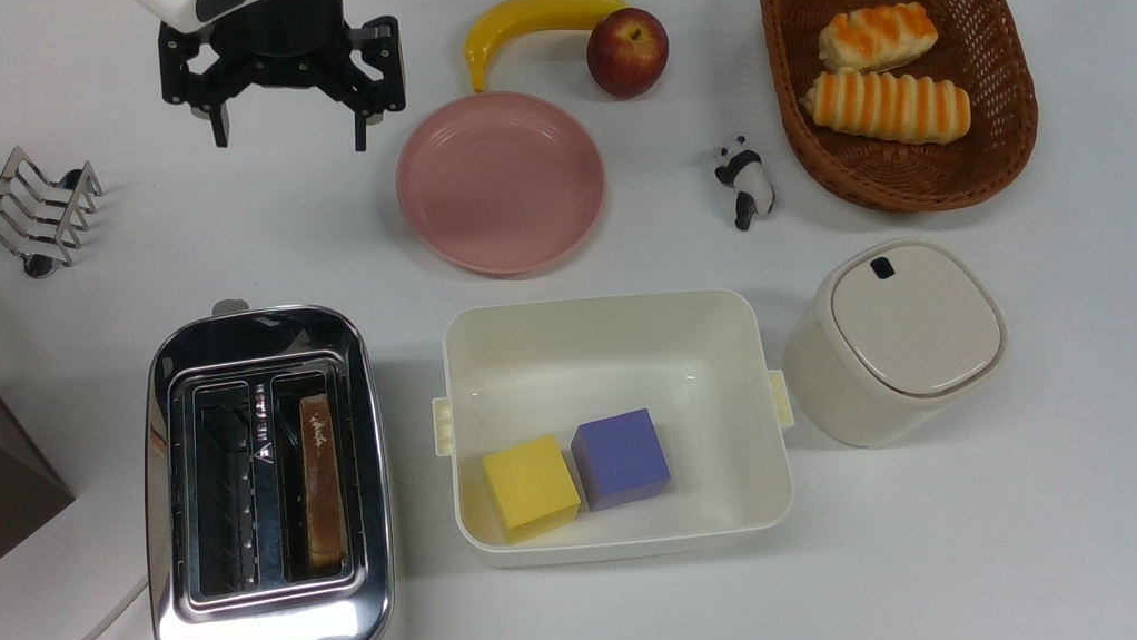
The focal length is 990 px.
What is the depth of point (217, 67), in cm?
62.7
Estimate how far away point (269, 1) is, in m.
0.532
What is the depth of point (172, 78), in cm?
61.1
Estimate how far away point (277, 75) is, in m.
0.615
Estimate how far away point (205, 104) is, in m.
0.631
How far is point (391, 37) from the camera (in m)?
0.607
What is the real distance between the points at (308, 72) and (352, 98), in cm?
4.0
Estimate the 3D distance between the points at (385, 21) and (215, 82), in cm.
11.4
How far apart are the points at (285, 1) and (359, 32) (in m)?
0.078
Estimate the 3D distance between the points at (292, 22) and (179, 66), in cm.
9.8
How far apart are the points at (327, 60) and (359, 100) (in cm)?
3.9
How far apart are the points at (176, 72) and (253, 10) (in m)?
0.096
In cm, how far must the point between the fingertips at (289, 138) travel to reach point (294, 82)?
6.8
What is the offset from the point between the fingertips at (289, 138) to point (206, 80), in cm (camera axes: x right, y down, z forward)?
-4.4, -3.0, -4.6
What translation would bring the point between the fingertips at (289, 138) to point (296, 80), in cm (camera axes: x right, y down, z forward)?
1.8, -2.7, -6.3
